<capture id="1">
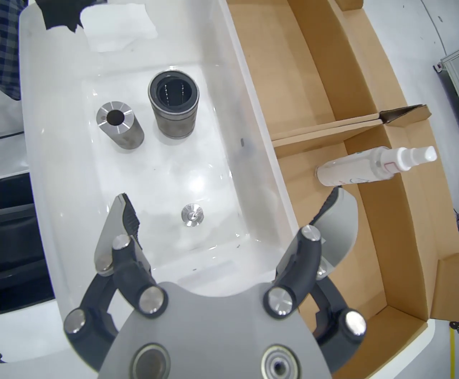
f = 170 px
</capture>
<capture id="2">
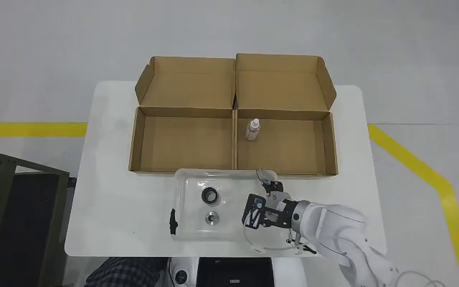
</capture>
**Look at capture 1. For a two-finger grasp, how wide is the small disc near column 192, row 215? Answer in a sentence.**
Width-wise, the small disc near column 192, row 215 comes in at 1.2 inches.

